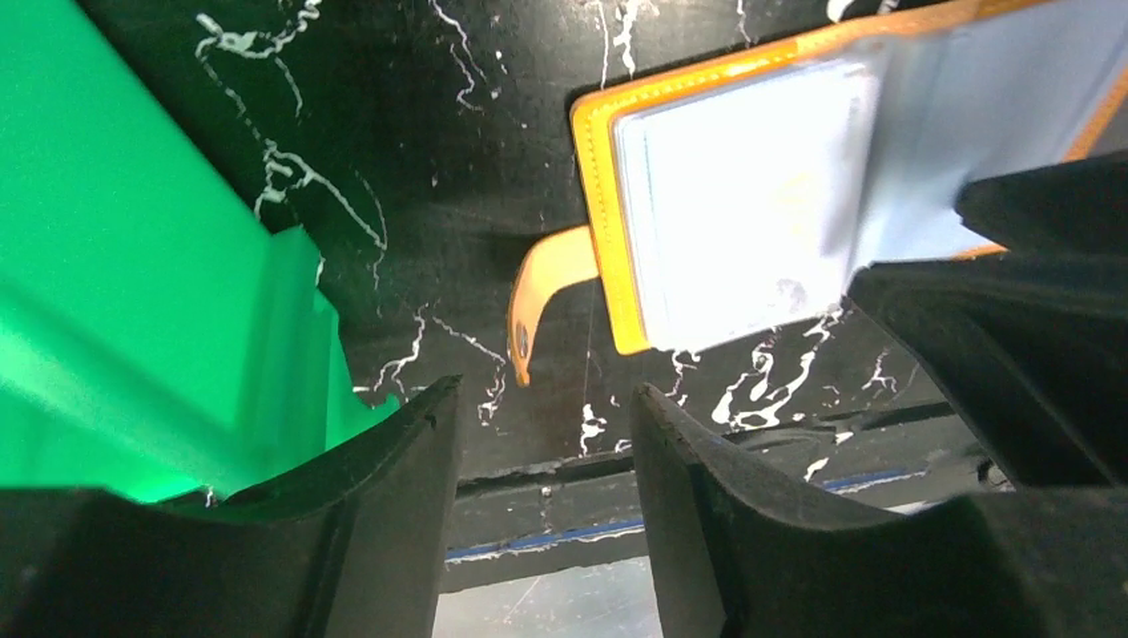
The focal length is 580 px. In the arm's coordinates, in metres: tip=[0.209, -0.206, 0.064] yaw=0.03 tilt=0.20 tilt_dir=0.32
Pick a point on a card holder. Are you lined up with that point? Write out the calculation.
Card holder: pixel (988, 76)
Going straight down, the gripper lands at: (517, 274)
Error right in the image ≈ 0.125 m
Error up in the image ≈ 0.057 m
Image right, in the arm's axes = (cos(yaw), sin(yaw)) = (cos(0.03), sin(0.03)) = (1.000, 0.030)
Image up, in the arm's axes = (-sin(yaw), cos(yaw)) = (-0.030, 1.000)
Move = error right · image right + error up · image up = 0.125 · (1.000, 0.030) + 0.057 · (-0.030, 1.000) = (0.123, 0.061) m
Target = tip + move = (0.209, -0.206) + (0.123, 0.061) = (0.332, -0.145) m
Length of the move = √(0.123² + 0.061²) = 0.137 m
Lined up (within 0.02 m)? 0.137 ≥ 0.02, so no
